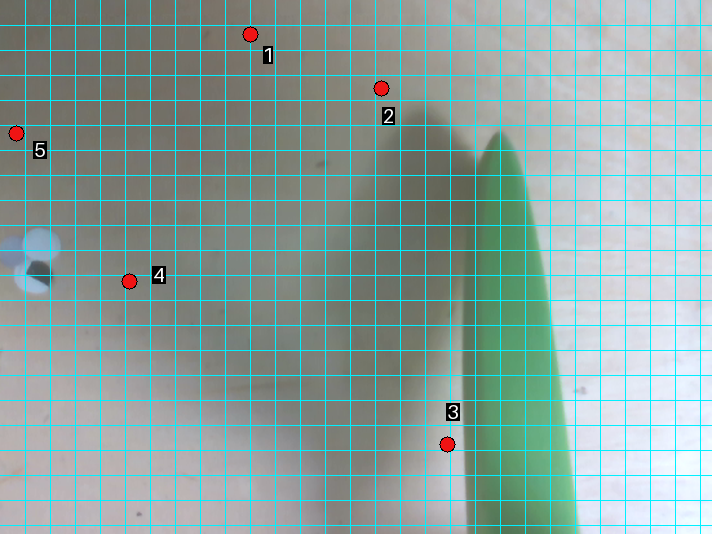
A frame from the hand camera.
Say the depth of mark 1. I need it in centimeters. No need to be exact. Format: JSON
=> {"result_cm": 19}
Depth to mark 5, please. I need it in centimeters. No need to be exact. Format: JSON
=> {"result_cm": 19}
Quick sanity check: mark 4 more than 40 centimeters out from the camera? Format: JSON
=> {"result": false}
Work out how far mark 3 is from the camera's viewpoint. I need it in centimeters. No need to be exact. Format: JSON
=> {"result_cm": 20}
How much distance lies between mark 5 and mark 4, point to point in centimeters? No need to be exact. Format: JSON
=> {"result_cm": 4}
